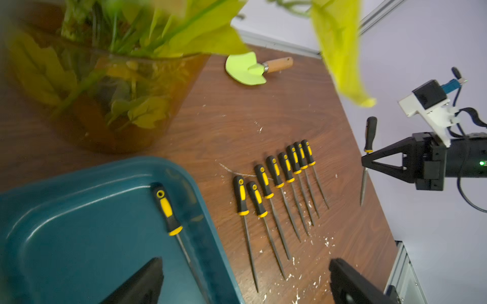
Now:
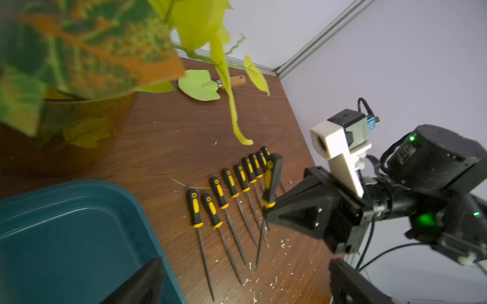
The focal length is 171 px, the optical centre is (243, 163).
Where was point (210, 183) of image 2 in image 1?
[255, 171]
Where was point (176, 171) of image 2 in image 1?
[223, 156]
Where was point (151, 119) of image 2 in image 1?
[201, 103]
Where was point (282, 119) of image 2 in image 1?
[327, 107]
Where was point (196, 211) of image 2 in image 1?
[243, 198]
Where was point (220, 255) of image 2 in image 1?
[264, 246]
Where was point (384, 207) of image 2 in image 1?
moved
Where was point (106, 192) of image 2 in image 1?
[166, 171]
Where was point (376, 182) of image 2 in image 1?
moved
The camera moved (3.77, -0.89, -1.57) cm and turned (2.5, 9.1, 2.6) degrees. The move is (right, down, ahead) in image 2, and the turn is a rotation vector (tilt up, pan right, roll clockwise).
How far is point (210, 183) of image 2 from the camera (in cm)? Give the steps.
In image 1: (255, 171)
Lens distortion: small
Without the rotation = (255, 171) rotated by (-2.5, -9.1, -2.6) degrees = (228, 179)
Disparity in x = 228 - 210 = 18 px
Pixels from centre = 228 - 243 = -15 px
Depth = (focal length * move right - pixels from centre * move ahead) / disparity = (171 * 3.77 - (-15) * (-1.57)) / 18 = (644.67 - 23.55) / 18 = 621.12 / 18 = 34.5 cm
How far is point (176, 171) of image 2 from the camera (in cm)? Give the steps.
In image 1: (223, 156)
Lens distortion: small
Without the rotation = (223, 156) rotated by (-2.5, -9.1, -2.6) degrees = (195, 165)
Disparity in x = 195 - 176 = 19 px
Pixels from centre = 195 - 243 = -48 px
Depth = (focal length * move right - pixels from centre * move ahead) / disparity = (171 * 3.77 - (-48) * (-1.57)) / 19 = (644.67 - 75.36) / 19 = 569.31 / 19 = 30.0 cm
